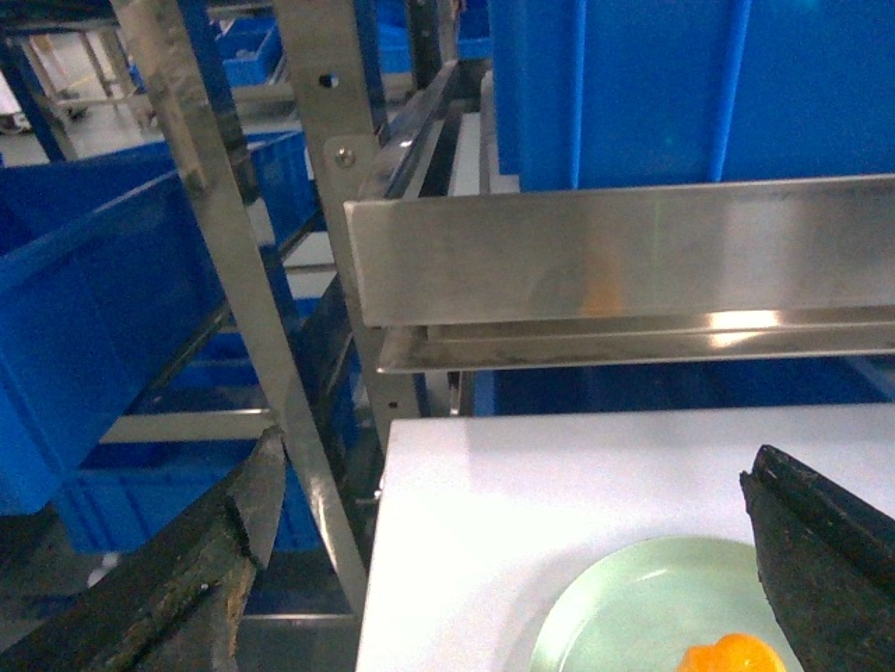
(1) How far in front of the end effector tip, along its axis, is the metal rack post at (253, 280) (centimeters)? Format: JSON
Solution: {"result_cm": 31.6}
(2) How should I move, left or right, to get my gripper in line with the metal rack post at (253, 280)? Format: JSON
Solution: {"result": "left"}
